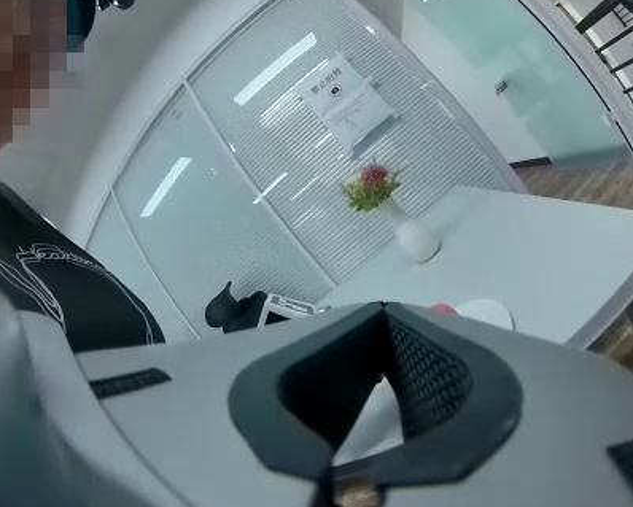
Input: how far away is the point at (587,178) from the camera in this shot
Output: 0.98 m
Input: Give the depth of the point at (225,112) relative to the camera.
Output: 1.34 m
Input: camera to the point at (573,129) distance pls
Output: 0.96 m
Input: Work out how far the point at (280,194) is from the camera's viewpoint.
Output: 1.36 m
